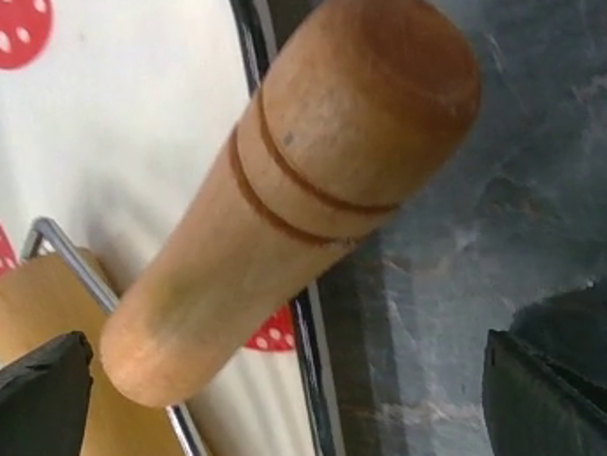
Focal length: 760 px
Question: I'm wondering whether the roller handle @ [359, 115] is less wide than 1 centimetre.
Answer: No.

Question: How far is the white strawberry tray from where the picture was taken, in centimetres? Round it. Spell it out.
Answer: Twenty-five centimetres.

Question: Between the white strawberry tray @ [23, 81] and the roller handle @ [359, 115], what's the distance, in centimetres? Round it. Spell it out.
Answer: Eighteen centimetres.

